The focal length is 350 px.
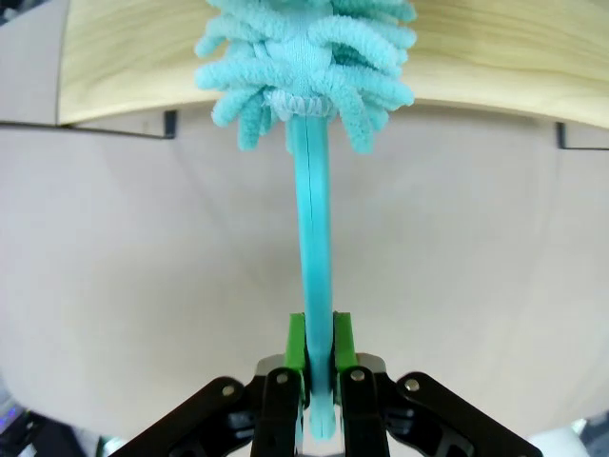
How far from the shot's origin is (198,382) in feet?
1.162

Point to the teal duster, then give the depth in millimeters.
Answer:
(313, 239), 116 millimeters

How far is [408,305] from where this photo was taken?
329 mm

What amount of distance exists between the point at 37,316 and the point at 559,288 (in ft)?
2.134

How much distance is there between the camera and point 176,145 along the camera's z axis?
0.302 m

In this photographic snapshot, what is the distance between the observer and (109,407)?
1.218 ft

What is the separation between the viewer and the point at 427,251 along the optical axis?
1.042 feet

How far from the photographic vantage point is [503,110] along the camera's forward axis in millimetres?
141

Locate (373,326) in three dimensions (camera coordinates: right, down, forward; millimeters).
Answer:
(63, 91, 334)

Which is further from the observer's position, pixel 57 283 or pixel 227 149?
pixel 57 283

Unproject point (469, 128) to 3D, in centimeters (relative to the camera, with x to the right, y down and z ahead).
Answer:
(15.0, -10.1, 29.3)

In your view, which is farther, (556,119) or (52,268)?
(52,268)

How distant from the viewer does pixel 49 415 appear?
0.387 metres

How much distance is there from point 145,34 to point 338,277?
10.15 inches

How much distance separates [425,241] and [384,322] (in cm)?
9.0

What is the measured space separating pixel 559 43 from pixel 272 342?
0.345m

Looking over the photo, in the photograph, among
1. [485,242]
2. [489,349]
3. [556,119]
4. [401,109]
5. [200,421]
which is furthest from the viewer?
[489,349]

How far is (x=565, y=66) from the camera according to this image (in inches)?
5.11
